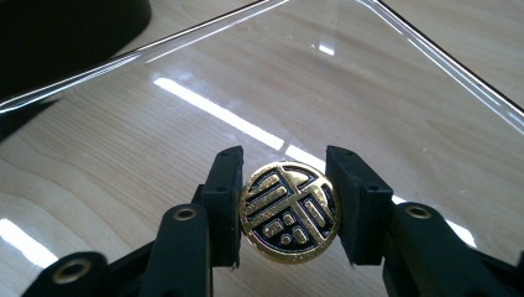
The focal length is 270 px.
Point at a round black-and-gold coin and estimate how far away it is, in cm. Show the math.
Location: (289, 203)
Opposite edges: (289, 162), (289, 262)
Size in the image = 262 - 162 = 100 px
Actual size: about 3.1 cm
Depth = focal length * actual size / size in the image = 270 * 3.1 / 100 = 8.4 cm
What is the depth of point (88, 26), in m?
0.177
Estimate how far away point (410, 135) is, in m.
0.178
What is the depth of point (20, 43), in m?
0.149
